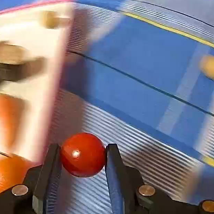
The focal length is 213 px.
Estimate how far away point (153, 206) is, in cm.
6.7
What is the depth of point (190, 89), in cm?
20.2
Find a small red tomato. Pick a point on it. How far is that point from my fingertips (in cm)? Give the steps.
Where the fingertips would meet: at (84, 151), depth ~ 12.9 cm
Small red tomato: at (83, 154), depth ~ 11.0 cm
Ahead = object depth - fingertip depth = 11.0 - 12.9 = -1.9 cm
Right of the fingertips ~ -0.1 cm
Down from the fingertips ~ -0.4 cm
Distance = sqrt(ahead**2 + right**2 + down**2) = sqrt((-1.9)**2 + (-0.1)**2 + (-0.4)**2) = 1.9 cm
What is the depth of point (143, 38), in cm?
26.2
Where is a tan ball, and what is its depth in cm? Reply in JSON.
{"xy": [212, 66], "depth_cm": 19.4}
